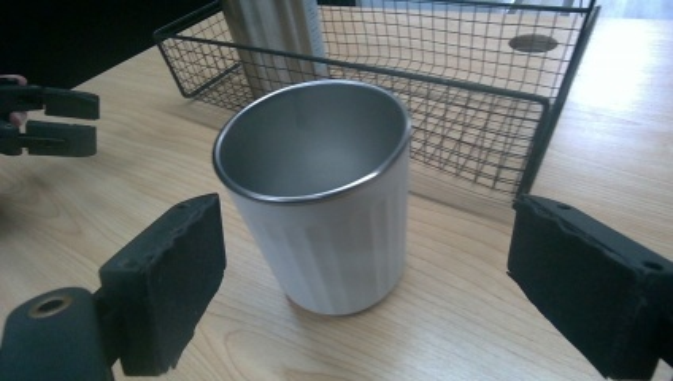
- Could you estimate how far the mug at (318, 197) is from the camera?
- About 120 millimetres from the camera.
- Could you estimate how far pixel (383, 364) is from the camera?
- About 173 millimetres from the camera.
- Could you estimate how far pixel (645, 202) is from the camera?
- About 217 millimetres from the camera.
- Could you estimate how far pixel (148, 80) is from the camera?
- About 479 millimetres from the camera.
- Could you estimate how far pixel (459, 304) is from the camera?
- About 189 millimetres from the camera.
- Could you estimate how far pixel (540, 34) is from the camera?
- About 404 millimetres from the camera.
